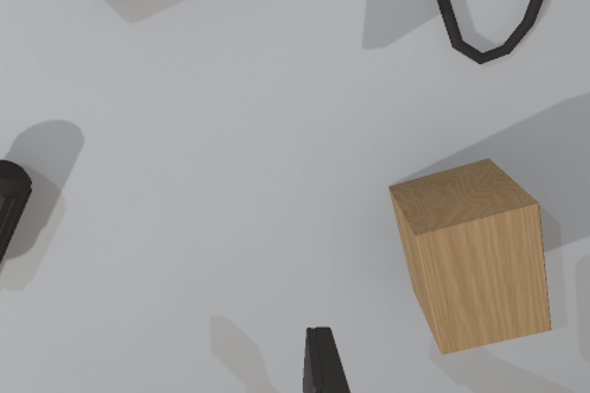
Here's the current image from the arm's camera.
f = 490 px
How far must the jaws travel forward to reach the level of the block at (473, 255)?
1: 0.039 m 2: 0.026 m
1
By how much, and which way, is the block at (473, 255) off to the side of the gripper?
1: 0.099 m left 2: 0.099 m right
2
how far up or down should you move the gripper, in its own frame, to line up on the block at (473, 255) (m)?
0.005 m up
Quick one: fingertip distance to the spot at (434, 383)?
1: 0.165 m 2: 0.095 m
1
